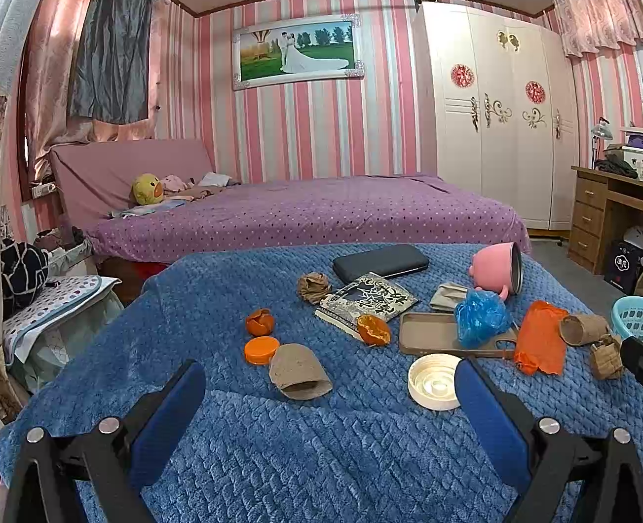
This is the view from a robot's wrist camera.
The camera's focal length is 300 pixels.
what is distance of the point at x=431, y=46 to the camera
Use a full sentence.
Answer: The distance between the lens and the point at x=431, y=46 is 1.94 metres.
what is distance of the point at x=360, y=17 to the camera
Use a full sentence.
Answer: The distance between the lens and the point at x=360, y=17 is 2.35 metres.
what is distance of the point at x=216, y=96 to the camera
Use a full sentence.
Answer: The distance between the lens and the point at x=216, y=96 is 2.77 metres.
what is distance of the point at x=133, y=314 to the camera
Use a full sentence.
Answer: The distance between the lens and the point at x=133, y=314 is 0.39 metres.
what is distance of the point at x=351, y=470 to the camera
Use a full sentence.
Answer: The distance between the lens and the point at x=351, y=470 is 0.17 metres.
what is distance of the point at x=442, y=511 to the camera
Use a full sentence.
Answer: The distance between the lens and the point at x=442, y=511 is 0.13 metres.
